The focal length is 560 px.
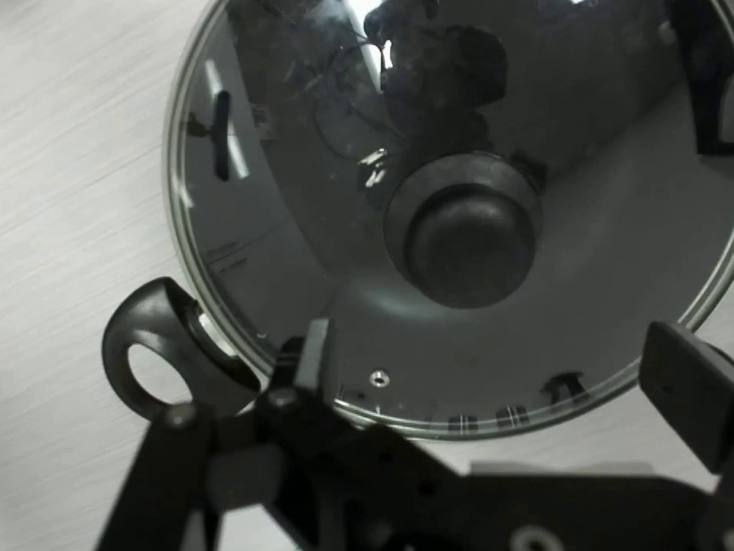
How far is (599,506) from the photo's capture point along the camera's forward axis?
8.8 centimetres

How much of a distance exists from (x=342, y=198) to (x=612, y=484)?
0.602ft

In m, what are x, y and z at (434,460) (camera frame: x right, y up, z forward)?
(0.011, -0.030, 0.090)

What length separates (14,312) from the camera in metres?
0.398

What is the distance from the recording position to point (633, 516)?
0.085 m

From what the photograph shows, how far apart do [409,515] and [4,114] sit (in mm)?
362

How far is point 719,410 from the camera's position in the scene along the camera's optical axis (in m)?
0.124

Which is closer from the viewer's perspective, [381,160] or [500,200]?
[500,200]

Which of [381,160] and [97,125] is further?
[97,125]

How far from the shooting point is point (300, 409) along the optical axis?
112 millimetres

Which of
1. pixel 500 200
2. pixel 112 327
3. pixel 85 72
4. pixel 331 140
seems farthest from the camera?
pixel 85 72

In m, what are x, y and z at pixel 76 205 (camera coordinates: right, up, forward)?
(-0.184, 0.044, 0.361)

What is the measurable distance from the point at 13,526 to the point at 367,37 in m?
0.521

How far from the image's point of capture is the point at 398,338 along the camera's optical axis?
287 millimetres

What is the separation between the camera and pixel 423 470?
0.088 meters

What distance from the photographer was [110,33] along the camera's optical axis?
316mm

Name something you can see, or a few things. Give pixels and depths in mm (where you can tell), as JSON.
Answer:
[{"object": "lid", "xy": [602, 283]}, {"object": "black pot handle", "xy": [128, 328], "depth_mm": 287}]

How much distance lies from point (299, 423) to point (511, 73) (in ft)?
0.575
